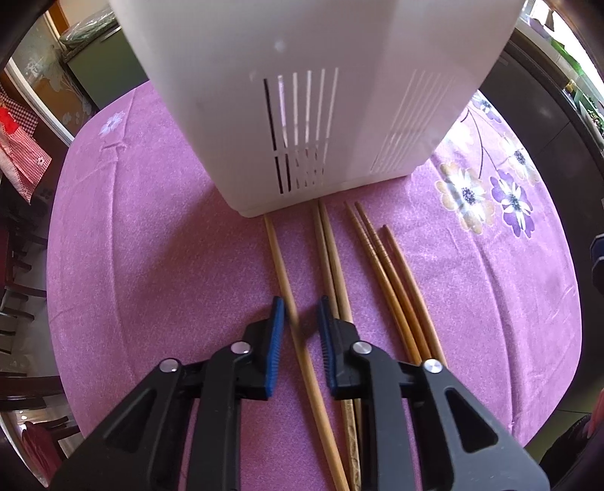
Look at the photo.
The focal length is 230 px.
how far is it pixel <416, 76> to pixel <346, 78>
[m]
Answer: 0.029 m
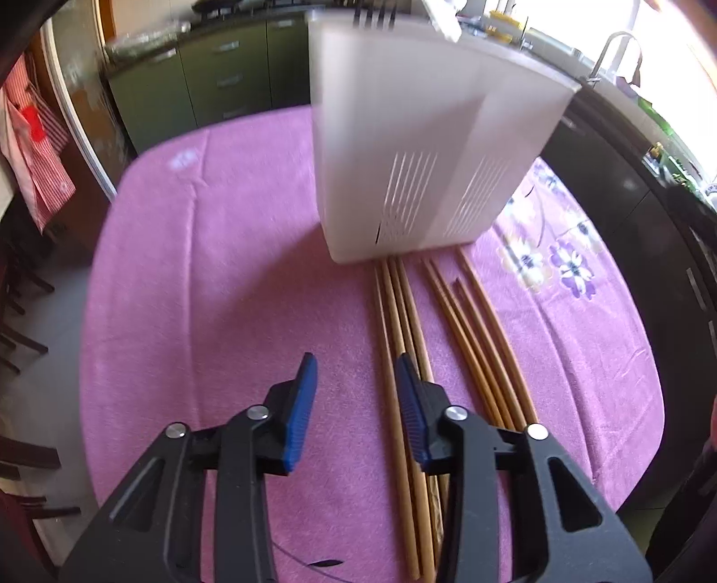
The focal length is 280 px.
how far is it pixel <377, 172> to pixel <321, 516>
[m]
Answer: 0.194 m
